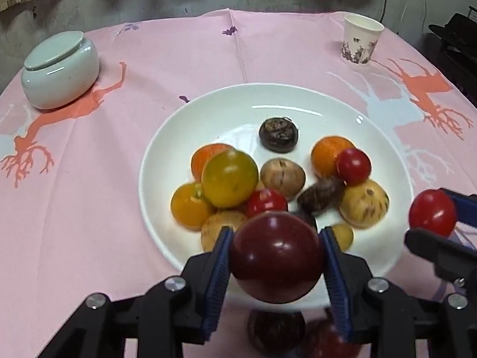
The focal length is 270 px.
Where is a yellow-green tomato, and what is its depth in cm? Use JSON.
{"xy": [230, 178], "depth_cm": 17.7}
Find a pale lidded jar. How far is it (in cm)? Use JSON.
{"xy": [59, 70], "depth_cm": 27.3}
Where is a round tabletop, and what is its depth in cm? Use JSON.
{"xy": [67, 219], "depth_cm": 20.4}
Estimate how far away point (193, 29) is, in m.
0.478
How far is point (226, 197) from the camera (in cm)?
18.1
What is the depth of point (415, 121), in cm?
36.2
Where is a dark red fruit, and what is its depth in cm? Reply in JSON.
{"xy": [275, 258], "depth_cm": 9.3}
